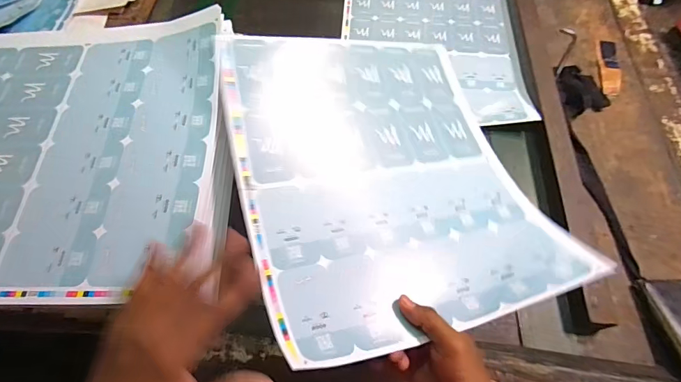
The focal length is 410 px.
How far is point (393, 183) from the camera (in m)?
0.427
